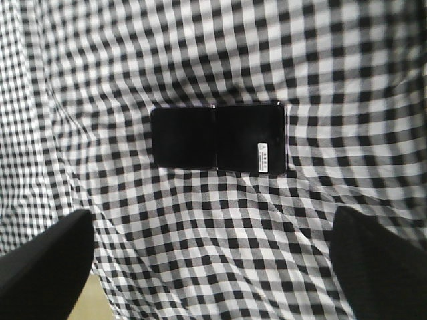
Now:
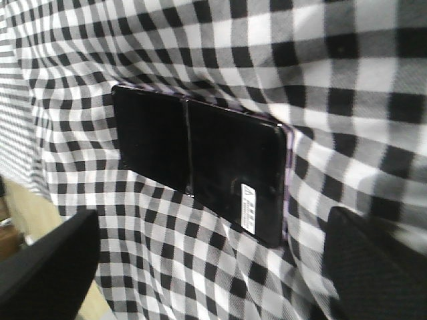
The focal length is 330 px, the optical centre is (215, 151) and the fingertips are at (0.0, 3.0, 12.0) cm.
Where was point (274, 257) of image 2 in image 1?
[282, 179]
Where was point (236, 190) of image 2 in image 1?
[253, 150]
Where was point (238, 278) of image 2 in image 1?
[261, 202]
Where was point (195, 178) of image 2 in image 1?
[221, 154]
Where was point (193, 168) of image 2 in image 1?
[218, 148]
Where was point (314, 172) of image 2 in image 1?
[302, 118]
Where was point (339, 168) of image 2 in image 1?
[314, 111]
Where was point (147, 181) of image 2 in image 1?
[176, 172]
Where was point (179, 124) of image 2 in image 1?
[207, 123]
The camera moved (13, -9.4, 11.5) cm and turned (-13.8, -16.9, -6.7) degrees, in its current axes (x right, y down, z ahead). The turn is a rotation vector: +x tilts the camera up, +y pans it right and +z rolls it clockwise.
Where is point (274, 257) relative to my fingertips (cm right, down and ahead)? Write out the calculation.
Same point in image 1: (282, 179)
Lens distortion: small
Corrected for the turn = (282, 179) rotated by (13.8, 16.9, 6.7) degrees = (395, 112)
Disparity in y = 112 − 257 = -145 px
Pixels from centre = 112 − 151 = -39 px
Depth = (focal length × move down − pixels from centre × move ahead) / disparity = (330 × (-9.4) − (-39) × 11.5) / (-145) = (-3102 − (-448.5)) / (-145) = -2653.5 / (-145) = 18.3 cm
Right of the camera = (x − centre x) × depth / focal length = (274 − 215) × 18.3 / 330 = 3.3 cm
Down from the camera = (y − centre y) × depth / focal length = (257 − 151) × 18.3 / 330 = 5.9 cm
Offset = (right, down, depth) − fingertips = (3.3, 5.9, 18.3) − (0.0, 3.0, 12.0) = (3.3, 2.9, 6.3) cm
Between the fingers? no
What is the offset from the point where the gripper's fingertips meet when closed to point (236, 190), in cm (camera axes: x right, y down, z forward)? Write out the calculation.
Same point in image 1: (253, 150)
Lens distortion: small
Corrected for the turn = (253, 150) rotated by (13.8, 16.9, 6.7) degrees = (366, 76)
Disparity in x = 366 − 236 = 130 px
Pixels from centre = 366 − 215 = 151 px
Depth = (focal length × move right − pixels from centre × move ahead) / disparity = (330 × 13 − 151 × 11.5) / 130 = (4290 − 1736.5) / 130 = 2553.5 / 130 = 19.6 cm
Right of the camera = (x − centre x) × depth / focal length = (236 − 215) × 19.6 / 330 = 1.2 cm
Down from the camera = (y − centre y) × depth / focal length = (190 − 151) × 19.6 / 330 = 2.3 cm
Offset = (right, down, depth) − fingertips = (1.2, 2.3, 19.6) − (0.0, 3.0, 12.0) = (1.2, -0.7, 7.6) cm
Between the fingers? no
